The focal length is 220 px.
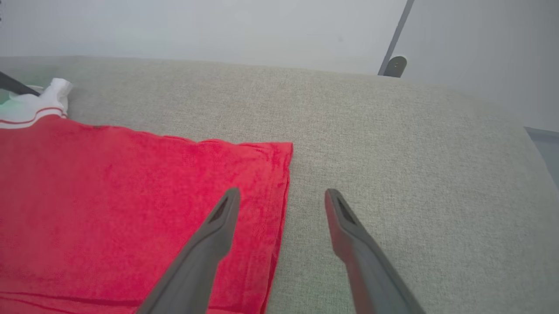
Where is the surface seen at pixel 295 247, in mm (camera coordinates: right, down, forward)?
(15, 78, 183)

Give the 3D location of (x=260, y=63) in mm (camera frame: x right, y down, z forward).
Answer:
(-42, -220, 513)

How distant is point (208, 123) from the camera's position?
0.832 feet

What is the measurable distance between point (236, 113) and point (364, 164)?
0.517 feet

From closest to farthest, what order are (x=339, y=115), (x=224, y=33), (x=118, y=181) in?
(x=118, y=181) < (x=339, y=115) < (x=224, y=33)

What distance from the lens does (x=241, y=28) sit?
1.484 ft

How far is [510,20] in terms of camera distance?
0.433 meters

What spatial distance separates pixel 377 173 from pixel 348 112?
0.088m

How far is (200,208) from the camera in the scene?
0.196 meters

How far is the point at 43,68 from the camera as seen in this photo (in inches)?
13.57

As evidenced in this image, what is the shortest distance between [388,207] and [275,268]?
0.384 feet

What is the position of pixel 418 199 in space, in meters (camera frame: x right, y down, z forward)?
(0.134, 0.042, 0.207)

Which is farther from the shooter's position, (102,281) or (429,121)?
(429,121)

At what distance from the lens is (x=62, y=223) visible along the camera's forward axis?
0.187 metres

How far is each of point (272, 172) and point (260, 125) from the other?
0.218 feet

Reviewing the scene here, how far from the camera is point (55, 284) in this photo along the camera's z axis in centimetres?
16.1

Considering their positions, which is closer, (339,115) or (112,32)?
(339,115)

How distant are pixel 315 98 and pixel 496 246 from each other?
23.6cm

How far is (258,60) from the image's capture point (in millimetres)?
508

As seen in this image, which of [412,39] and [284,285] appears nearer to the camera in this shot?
[284,285]

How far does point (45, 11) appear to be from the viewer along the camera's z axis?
0.460 m

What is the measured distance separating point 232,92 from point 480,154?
308 millimetres

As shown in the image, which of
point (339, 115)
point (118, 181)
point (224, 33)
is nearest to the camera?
point (118, 181)
